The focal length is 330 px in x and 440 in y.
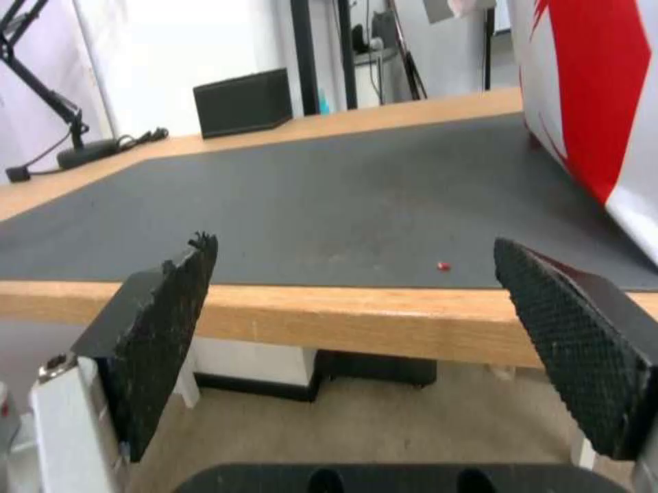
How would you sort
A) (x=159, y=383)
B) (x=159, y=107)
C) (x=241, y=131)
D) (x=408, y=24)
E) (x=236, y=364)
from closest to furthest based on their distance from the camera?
(x=159, y=383) → (x=241, y=131) → (x=159, y=107) → (x=236, y=364) → (x=408, y=24)

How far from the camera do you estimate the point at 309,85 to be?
1.04 meters

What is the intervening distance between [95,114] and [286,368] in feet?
2.90

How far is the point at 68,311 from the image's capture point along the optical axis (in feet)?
1.08

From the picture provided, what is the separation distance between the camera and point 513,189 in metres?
0.32

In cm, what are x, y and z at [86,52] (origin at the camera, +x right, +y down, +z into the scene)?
(-73.6, -43.0, 100.1)

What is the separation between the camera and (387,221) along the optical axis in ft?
1.03

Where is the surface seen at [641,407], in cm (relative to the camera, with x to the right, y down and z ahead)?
(6.6, 2.6, 7.1)

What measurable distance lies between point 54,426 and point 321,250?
236 mm

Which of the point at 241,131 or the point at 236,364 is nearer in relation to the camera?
the point at 241,131

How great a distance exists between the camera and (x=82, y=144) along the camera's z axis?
921mm

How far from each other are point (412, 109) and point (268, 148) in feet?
0.99

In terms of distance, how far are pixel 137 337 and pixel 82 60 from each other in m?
1.23

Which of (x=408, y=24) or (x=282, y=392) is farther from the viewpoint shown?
(x=408, y=24)

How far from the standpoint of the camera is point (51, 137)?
110.4cm

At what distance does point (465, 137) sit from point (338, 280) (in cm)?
31.8

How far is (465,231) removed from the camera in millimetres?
281

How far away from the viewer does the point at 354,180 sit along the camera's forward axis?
41.0cm

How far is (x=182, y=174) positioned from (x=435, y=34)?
9.241 ft

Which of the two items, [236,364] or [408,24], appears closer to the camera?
[236,364]

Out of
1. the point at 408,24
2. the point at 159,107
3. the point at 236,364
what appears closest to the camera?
the point at 159,107

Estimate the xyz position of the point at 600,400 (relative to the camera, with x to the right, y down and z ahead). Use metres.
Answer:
(0.065, 0.028, 0.080)

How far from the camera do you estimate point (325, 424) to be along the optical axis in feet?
3.71
